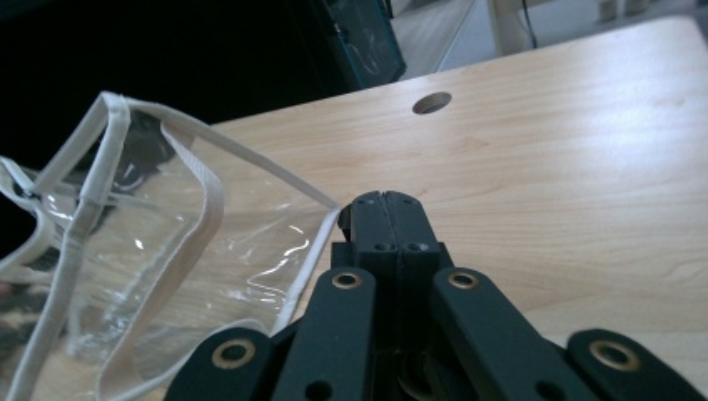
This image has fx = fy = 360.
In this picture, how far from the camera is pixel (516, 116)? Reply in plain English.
It's roughly 35.2 cm from the lens.

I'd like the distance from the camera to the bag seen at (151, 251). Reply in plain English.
Its depth is about 47.4 cm.

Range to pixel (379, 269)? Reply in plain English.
I'd say 8.1 cm.

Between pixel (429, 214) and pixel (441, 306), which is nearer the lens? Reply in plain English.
Pixel (441, 306) is closer to the camera.

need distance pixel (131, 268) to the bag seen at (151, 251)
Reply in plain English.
Approximately 3.1 cm.

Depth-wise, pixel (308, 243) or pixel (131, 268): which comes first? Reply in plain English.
Pretty sure it's pixel (308, 243).

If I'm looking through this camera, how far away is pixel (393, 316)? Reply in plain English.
The depth is 8.3 cm.

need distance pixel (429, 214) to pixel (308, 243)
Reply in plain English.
~11.8 cm

